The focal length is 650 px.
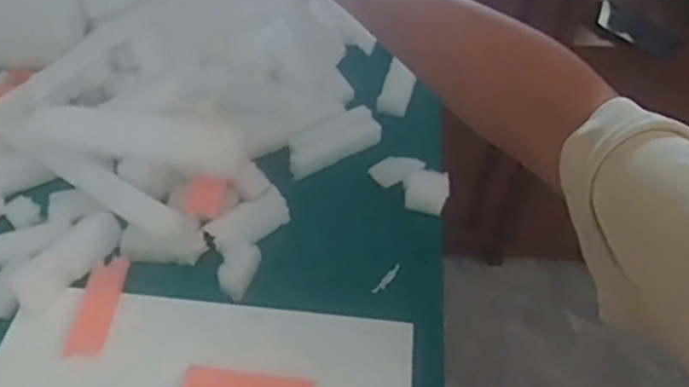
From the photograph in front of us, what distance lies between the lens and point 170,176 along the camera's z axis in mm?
559

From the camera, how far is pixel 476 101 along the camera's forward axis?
1.394ft

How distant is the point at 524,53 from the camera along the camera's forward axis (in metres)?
0.390

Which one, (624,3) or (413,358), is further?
(624,3)

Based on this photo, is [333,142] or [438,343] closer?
[438,343]

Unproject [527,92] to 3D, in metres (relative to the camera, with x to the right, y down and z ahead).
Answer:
(0.113, -0.063, 0.399)

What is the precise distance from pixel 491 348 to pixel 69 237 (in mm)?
939

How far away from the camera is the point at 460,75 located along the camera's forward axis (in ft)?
1.383

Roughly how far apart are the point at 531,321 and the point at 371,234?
86.5cm

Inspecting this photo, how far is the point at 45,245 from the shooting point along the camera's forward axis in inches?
20.97

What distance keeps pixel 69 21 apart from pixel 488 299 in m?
0.990

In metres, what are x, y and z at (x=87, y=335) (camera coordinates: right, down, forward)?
(-0.189, 0.103, 0.489)

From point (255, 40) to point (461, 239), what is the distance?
0.969 metres

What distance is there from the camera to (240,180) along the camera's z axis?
0.557 m

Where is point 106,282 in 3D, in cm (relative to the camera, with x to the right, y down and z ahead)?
(-18.7, 6.9, 51.6)

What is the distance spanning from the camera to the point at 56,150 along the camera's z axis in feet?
1.799

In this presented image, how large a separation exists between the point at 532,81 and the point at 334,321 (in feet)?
0.747

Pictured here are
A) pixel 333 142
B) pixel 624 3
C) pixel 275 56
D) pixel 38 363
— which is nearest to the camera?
pixel 38 363

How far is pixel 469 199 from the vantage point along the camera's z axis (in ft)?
4.413

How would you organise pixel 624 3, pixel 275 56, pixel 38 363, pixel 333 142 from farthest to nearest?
pixel 624 3 > pixel 333 142 > pixel 275 56 > pixel 38 363

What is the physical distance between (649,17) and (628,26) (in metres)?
0.103

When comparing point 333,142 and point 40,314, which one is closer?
point 40,314

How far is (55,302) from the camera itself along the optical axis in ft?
1.648
